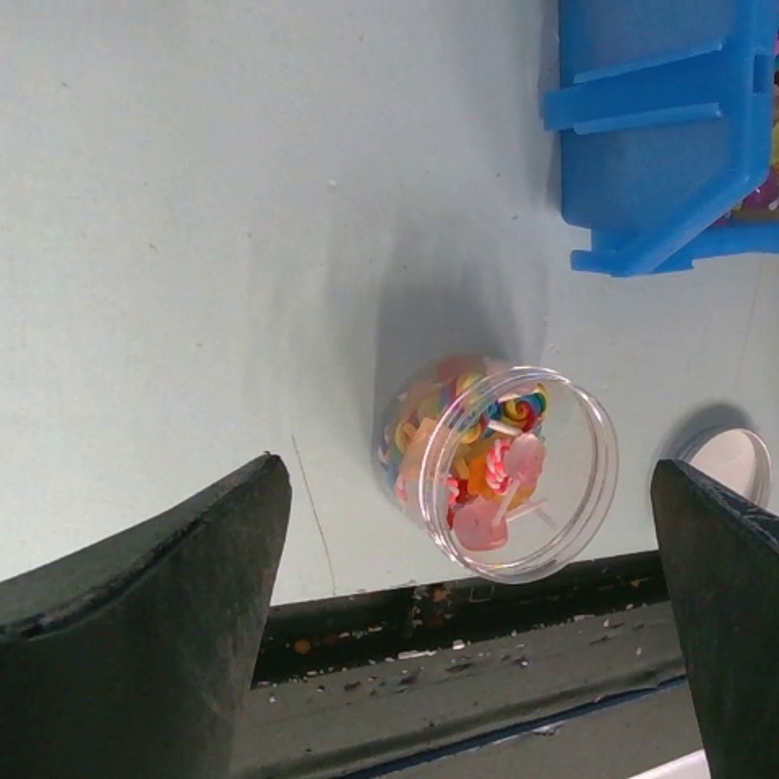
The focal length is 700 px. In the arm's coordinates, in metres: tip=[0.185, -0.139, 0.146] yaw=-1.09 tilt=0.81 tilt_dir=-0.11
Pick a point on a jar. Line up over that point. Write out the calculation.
Jar: at (499, 434)
Where the gripper would land: (284, 362)
Offset right in the picture: about 0.077 m
Offset up in the picture: about -0.032 m
Picture right, in the arm's axes = (cos(yaw), sin(yaw)) = (cos(-1.09), sin(-1.09)) = (0.462, -0.887)
Picture up, in the arm's axes = (-sin(yaw), cos(yaw)) = (0.887, 0.462)
Move = offset right * picture right + offset up * picture up = 0.077 * (0.462, -0.887) + (-0.032) * (0.887, 0.462) = (0.007, -0.083) m
Target = tip + move = (0.185, -0.139) + (0.007, -0.083) = (0.192, -0.222) m
Distance to move = sqrt(0.007^2 + (-0.083)^2) = 0.083 m
Lined up before moving (within 0.02 m)? 0.083 >= 0.02, so no
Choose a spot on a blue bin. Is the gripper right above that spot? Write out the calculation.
Blue bin: at (661, 101)
Where the gripper would land: (284, 362)
Offset right in the picture: about 0.114 m
Offset up in the picture: about 0.093 m
Picture right, in the arm's axes = (cos(yaw), sin(yaw)) = (cos(-1.09), sin(-1.09)) = (0.462, -0.887)
Picture up, in the arm's axes = (-sin(yaw), cos(yaw)) = (0.887, 0.462)
Move = offset right * picture right + offset up * picture up = 0.114 * (0.462, -0.887) + 0.093 * (0.887, 0.462) = (0.135, -0.058) m
Target = tip + move = (0.185, -0.139) + (0.135, -0.058) = (0.320, -0.197) m
Distance to move = sqrt(0.135^2 + (-0.058)^2) = 0.147 m
Lined up (within 0.02 m)? 0.147 >= 0.02, so no
